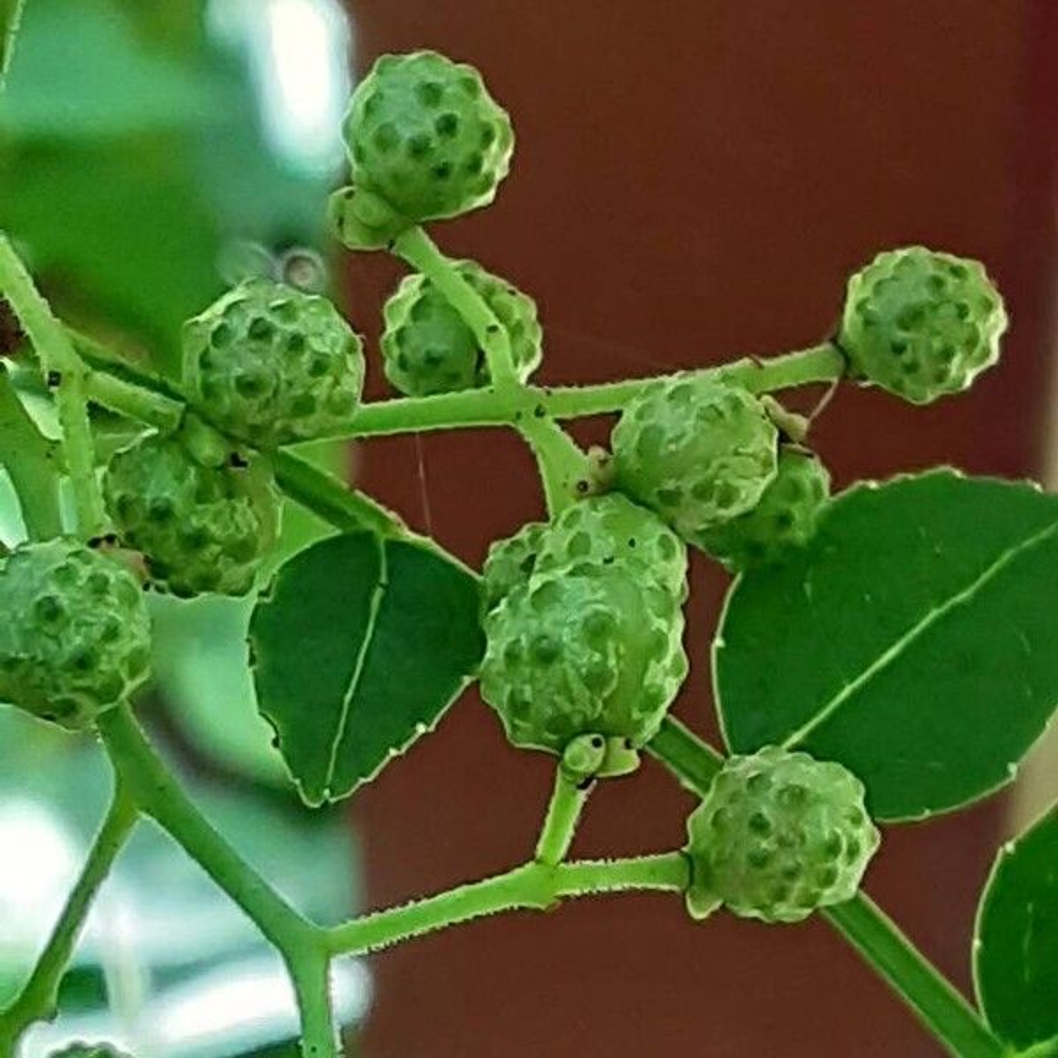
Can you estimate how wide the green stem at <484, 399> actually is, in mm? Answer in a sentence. Side to side, the width of the green stem at <484, 399> is about 1 millimetre.
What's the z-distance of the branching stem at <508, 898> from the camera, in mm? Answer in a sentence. In this image, the depth of the branching stem at <508, 898> is roughly 99 millimetres.
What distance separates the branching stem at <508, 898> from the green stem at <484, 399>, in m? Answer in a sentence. distance from the branching stem at <508, 898> to the green stem at <484, 399> is roughly 0.016 metres
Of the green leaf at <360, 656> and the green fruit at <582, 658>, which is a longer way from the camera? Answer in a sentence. Of the green leaf at <360, 656> and the green fruit at <582, 658>, the one sitting further away is the green leaf.
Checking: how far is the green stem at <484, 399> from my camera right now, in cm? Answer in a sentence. The green stem at <484, 399> has a depth from the camera of 10.3 centimetres.
